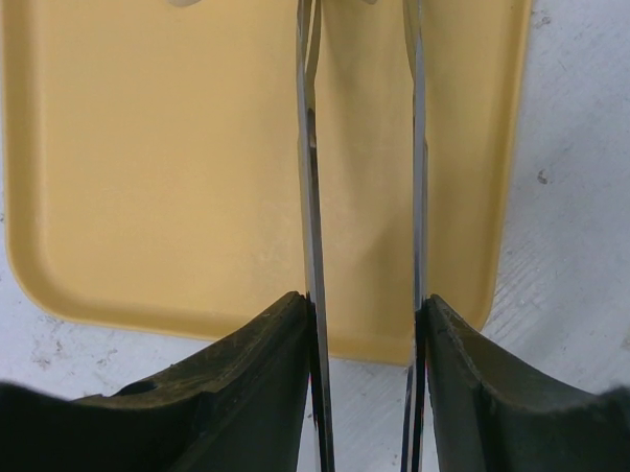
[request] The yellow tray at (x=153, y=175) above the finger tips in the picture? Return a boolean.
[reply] true
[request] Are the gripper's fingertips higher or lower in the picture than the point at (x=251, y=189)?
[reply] lower
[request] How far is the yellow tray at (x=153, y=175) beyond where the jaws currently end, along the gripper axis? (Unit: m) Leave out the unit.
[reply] 0.074
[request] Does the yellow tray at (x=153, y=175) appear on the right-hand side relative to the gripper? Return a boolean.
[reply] false
